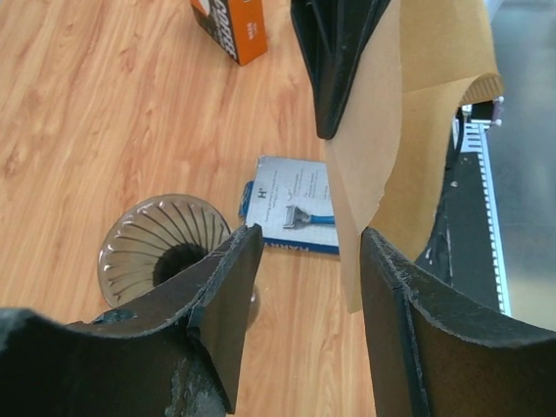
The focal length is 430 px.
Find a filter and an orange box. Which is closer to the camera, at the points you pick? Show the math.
Filter: at (171, 230), depth ≈ 38.3 cm
Orange box: at (228, 16), depth ≈ 59.4 cm
Comparison: 38.3 < 59.4
Closer: filter
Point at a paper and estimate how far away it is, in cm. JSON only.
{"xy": [428, 73], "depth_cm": 13.7}
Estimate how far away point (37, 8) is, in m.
0.754
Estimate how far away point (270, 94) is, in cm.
65.5
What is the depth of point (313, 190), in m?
0.546
